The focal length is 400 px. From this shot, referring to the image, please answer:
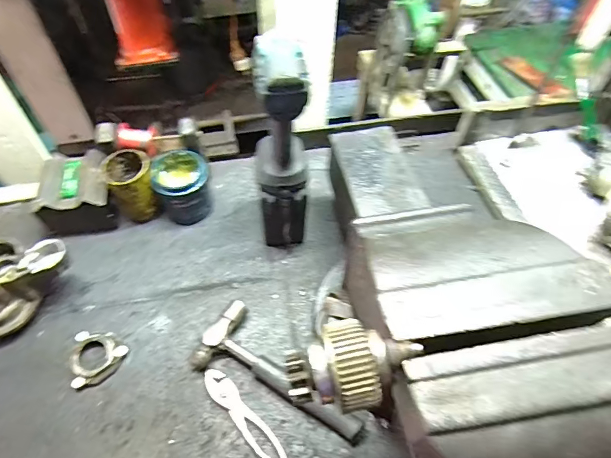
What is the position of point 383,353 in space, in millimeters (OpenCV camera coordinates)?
(55, 89, 288)

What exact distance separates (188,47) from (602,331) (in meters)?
2.35

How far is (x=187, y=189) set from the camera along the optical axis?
2.121 feet

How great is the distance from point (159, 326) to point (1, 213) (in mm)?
415

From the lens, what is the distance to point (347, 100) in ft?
5.45

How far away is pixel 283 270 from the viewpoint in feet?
2.18

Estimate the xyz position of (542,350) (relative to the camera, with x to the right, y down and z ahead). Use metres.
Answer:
(0.175, 0.090, 0.311)

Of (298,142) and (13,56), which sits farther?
(13,56)

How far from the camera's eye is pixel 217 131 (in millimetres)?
1022

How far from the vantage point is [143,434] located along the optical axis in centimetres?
51.3

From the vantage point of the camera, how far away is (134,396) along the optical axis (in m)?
0.54

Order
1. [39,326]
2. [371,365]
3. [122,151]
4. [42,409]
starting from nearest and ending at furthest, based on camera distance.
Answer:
[371,365] < [42,409] < [39,326] < [122,151]

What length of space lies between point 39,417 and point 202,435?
0.23 metres

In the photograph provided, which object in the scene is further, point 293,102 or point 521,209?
point 521,209

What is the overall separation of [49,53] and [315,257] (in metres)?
0.90

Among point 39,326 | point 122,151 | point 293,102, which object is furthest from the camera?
point 122,151

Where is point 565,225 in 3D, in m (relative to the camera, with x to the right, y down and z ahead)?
(0.426, -0.007, 0.694)

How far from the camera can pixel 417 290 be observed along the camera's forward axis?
345 mm

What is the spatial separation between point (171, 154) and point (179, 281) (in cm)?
22.6

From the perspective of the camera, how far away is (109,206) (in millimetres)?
677

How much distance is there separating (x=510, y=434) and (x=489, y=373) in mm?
40

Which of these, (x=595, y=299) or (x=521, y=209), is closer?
(x=595, y=299)

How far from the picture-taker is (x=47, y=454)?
49.6cm
